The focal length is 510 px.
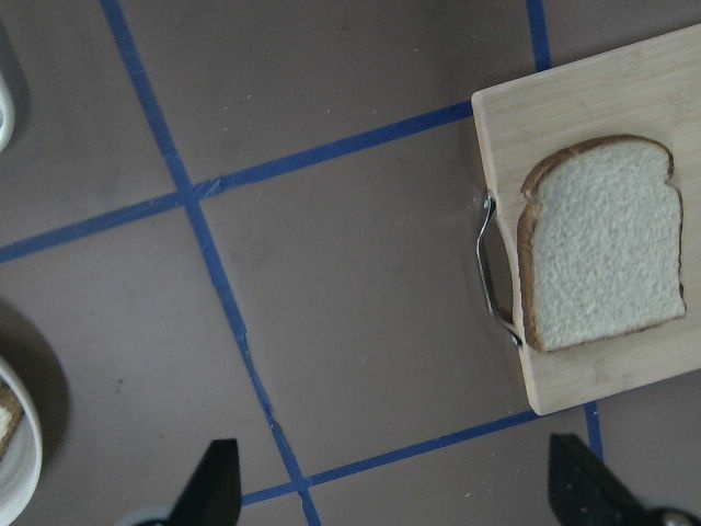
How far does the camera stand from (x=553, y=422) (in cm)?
40.2

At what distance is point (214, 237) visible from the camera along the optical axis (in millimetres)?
332

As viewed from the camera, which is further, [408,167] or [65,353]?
[65,353]

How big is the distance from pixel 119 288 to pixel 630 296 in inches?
13.52

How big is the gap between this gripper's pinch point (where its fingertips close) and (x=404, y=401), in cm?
23.0

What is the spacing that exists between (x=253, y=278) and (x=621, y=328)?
255mm

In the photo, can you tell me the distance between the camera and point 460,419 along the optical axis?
0.393 metres

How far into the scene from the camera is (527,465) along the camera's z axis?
413 mm

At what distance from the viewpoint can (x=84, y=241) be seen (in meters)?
0.326

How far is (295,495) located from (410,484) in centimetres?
9.3

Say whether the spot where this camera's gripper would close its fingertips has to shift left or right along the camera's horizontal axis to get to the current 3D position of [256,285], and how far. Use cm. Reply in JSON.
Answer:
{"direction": "left", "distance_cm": 7.9}

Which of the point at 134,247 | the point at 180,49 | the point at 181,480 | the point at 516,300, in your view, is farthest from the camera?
the point at 181,480

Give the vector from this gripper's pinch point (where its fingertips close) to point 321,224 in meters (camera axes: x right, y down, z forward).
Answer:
(-0.034, -0.084, 0.175)

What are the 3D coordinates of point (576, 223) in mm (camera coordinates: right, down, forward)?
(141, -24, 324)

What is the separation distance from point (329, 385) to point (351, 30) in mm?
241

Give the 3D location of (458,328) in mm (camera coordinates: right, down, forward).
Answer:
(74, 50, 368)

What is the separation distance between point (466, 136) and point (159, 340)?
0.816 feet

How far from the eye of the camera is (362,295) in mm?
353

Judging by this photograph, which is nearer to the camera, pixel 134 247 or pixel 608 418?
pixel 134 247

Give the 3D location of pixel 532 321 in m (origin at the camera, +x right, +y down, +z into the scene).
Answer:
(0.119, 0.042, 0.342)

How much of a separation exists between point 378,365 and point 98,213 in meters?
0.216

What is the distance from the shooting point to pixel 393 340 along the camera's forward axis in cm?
36.6

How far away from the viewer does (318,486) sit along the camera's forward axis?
40.2cm

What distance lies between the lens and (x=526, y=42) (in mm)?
309

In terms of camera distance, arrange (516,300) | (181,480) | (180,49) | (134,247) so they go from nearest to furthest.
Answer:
(180,49) < (134,247) < (516,300) < (181,480)

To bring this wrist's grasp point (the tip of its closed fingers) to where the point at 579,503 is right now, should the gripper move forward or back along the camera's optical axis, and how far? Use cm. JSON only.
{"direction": "back", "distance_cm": 3.4}

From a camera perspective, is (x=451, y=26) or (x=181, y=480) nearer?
(x=451, y=26)
